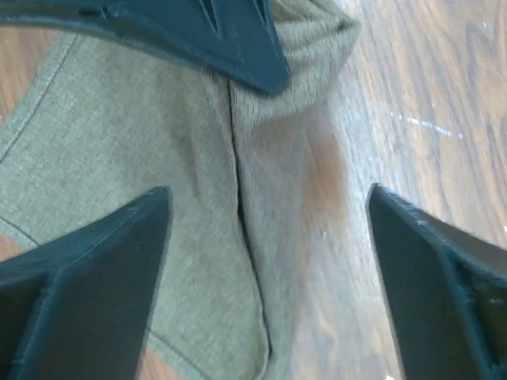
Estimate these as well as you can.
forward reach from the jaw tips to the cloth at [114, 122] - 9.1 cm
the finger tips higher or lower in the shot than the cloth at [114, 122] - lower
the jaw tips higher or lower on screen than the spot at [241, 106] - lower
